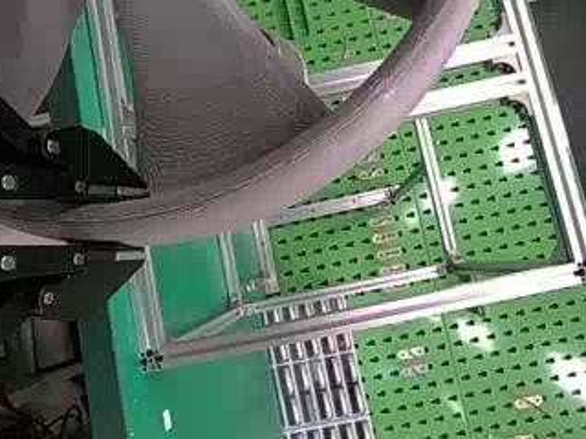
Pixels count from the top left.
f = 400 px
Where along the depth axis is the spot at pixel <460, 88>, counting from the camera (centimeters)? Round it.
38 cm
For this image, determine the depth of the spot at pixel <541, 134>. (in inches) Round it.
15 in
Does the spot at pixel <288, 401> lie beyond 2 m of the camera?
Nope
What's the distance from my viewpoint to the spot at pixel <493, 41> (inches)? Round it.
15 in
